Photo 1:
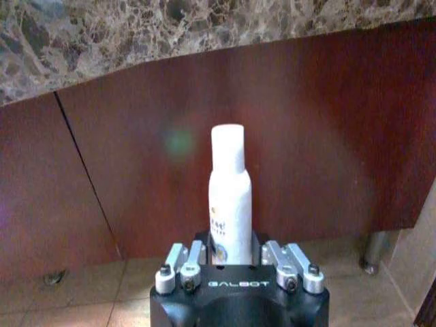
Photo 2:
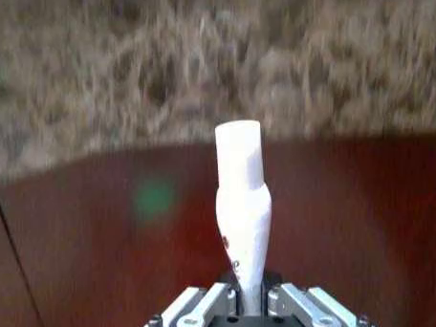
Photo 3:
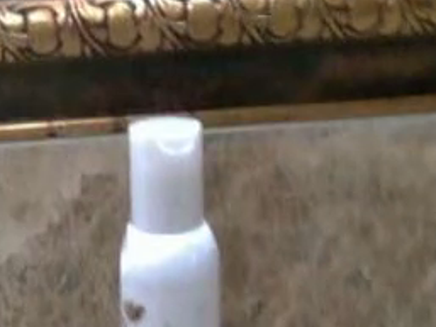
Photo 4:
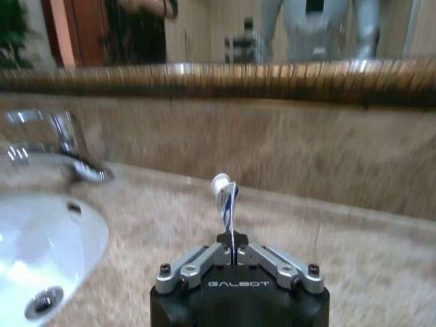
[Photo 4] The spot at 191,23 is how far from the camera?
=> 89.9 inches
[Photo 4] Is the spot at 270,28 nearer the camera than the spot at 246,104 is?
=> no
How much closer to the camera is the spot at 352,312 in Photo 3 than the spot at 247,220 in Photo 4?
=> 2.4 inches
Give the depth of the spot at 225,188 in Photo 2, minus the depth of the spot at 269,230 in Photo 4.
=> -5.4 inches
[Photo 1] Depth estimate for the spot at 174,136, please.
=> 17.9 inches
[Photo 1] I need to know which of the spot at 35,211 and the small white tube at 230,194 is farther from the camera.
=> the spot at 35,211
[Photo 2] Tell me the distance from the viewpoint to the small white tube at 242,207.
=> 8.0 inches
